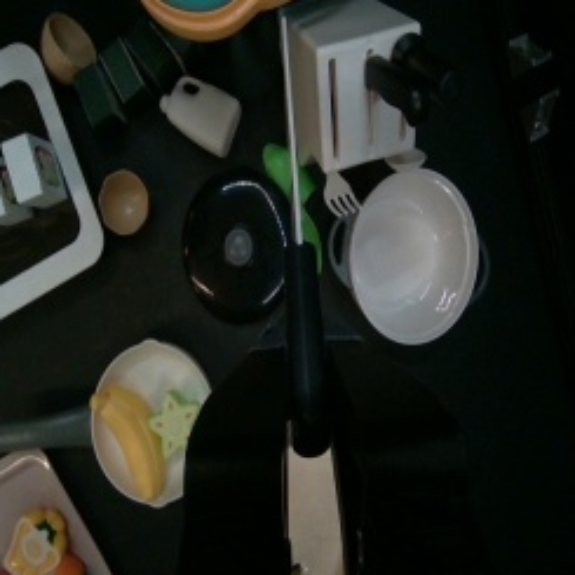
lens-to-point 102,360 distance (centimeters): 35.4
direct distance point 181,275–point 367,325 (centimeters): 18.8
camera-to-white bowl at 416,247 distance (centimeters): 36.6
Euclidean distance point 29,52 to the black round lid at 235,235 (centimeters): 20.4
